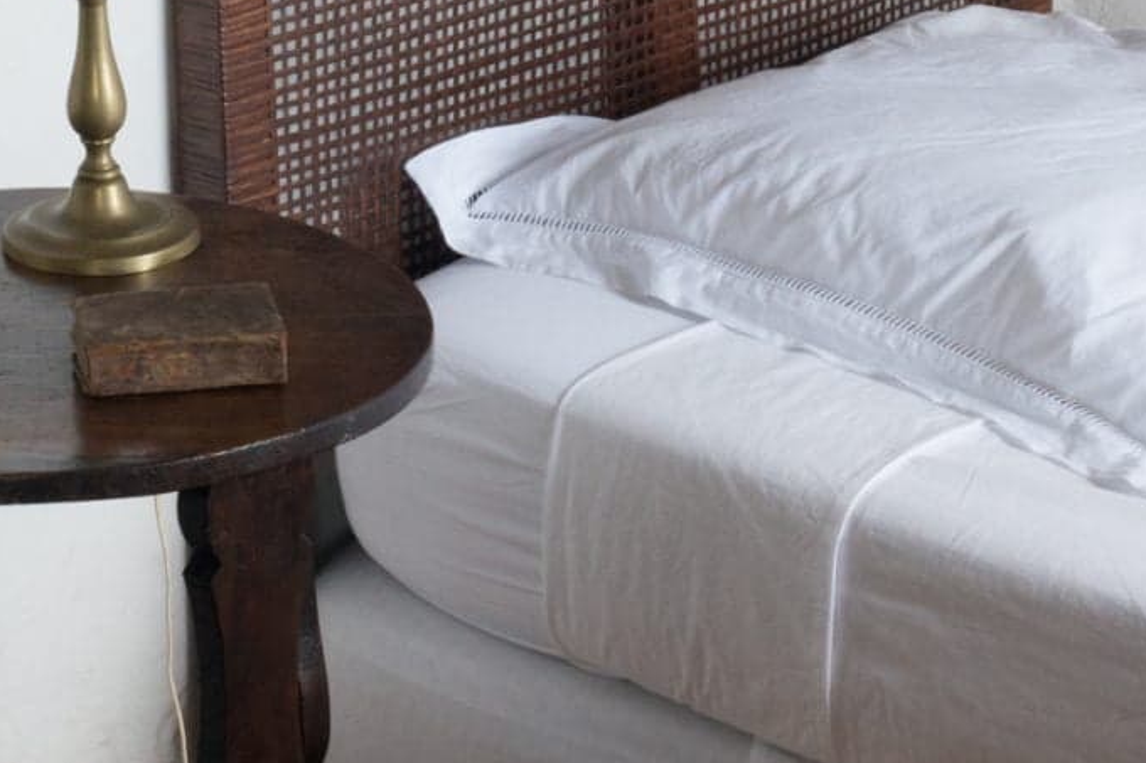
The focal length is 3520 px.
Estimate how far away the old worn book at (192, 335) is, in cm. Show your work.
Opposite edges: (71, 347), (287, 333)
True size ~ 13.1 cm
Size in pixels = sqrt((287 - 71)**2 + (347 - 333)**2) = 216 px
Depth = focal length * true size / size in pixels = 3520 * 13.1 / 216 = 213.5 cm
